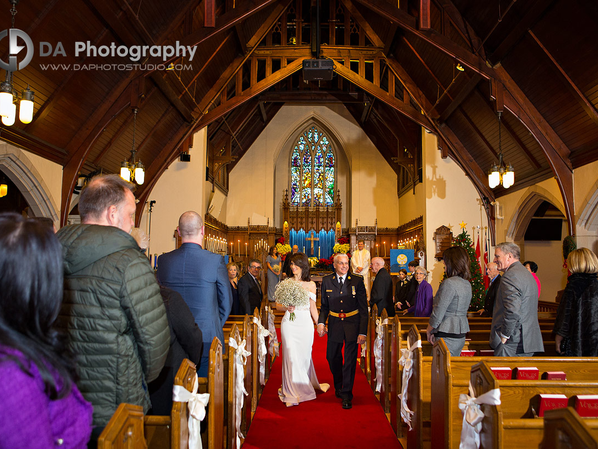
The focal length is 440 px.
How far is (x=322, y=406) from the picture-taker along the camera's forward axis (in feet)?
14.4

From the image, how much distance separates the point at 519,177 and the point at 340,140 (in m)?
8.38

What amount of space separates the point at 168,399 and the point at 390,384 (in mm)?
2807

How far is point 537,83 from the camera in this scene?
22.9 ft

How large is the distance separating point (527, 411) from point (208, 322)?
73.4 inches

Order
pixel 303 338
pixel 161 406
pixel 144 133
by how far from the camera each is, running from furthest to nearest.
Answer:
pixel 144 133 > pixel 303 338 > pixel 161 406

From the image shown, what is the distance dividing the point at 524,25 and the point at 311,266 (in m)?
7.65

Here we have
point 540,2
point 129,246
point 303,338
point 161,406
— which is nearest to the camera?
point 129,246

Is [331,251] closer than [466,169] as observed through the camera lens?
No

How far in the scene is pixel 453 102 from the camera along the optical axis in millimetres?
8964

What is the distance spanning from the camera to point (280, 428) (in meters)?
3.81

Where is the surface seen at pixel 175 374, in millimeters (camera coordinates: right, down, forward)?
(-630, 760, 2246)

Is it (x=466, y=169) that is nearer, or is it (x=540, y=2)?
(x=540, y=2)

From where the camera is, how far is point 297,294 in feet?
14.9

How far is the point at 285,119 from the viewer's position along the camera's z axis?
16.7 meters

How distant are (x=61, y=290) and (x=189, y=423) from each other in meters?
1.10

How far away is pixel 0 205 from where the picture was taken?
1108cm

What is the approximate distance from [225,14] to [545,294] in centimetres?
1052

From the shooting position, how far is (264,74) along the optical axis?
47.5 ft

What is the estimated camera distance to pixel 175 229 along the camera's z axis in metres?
10.8

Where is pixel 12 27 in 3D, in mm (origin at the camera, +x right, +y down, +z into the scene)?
(-3053, -2097, 4734)

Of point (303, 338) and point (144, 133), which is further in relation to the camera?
point (144, 133)

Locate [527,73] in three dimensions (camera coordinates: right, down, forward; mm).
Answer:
(3666, -2415, 7013)
